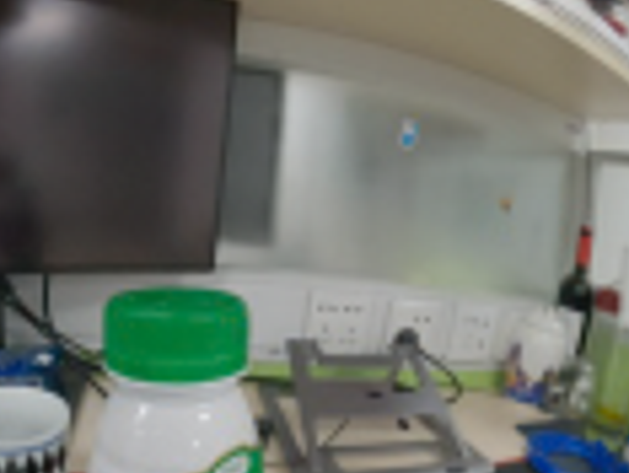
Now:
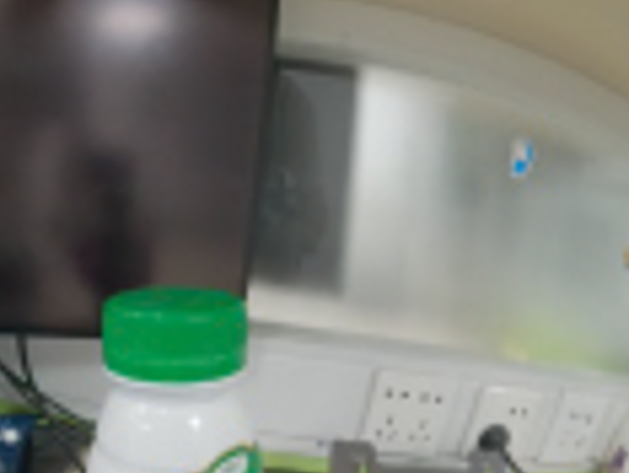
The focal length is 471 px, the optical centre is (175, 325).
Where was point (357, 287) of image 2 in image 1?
[288, 231]
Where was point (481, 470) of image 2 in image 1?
[400, 357]
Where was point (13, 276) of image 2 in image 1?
[47, 230]
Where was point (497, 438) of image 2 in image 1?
[409, 336]
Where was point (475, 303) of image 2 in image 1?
[378, 239]
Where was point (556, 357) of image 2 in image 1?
[449, 277]
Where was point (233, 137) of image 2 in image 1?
[202, 126]
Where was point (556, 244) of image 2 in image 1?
[440, 192]
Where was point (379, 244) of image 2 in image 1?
[302, 199]
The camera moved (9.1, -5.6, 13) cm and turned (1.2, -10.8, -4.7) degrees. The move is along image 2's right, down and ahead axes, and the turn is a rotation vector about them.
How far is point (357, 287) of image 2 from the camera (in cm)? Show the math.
Match in image 1: (288, 231)
Lens distortion: too large to triangulate
Estimated depth ≈ 41.8 cm
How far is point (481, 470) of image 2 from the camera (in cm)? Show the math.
Match in image 1: (400, 357)
Lens distortion: too large to triangulate
Estimated depth ≈ 34.6 cm
